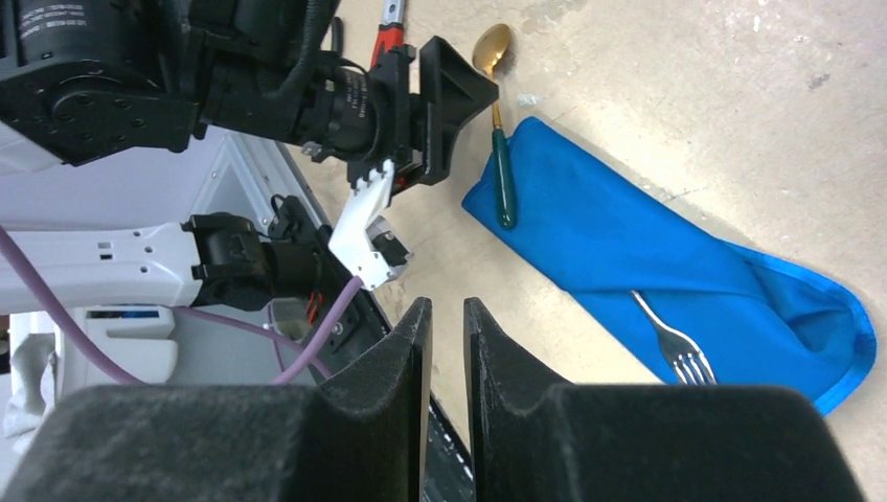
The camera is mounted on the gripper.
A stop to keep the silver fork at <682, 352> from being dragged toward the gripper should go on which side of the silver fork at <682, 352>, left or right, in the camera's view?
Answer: left
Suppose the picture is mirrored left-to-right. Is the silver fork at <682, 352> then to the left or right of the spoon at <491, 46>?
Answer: left
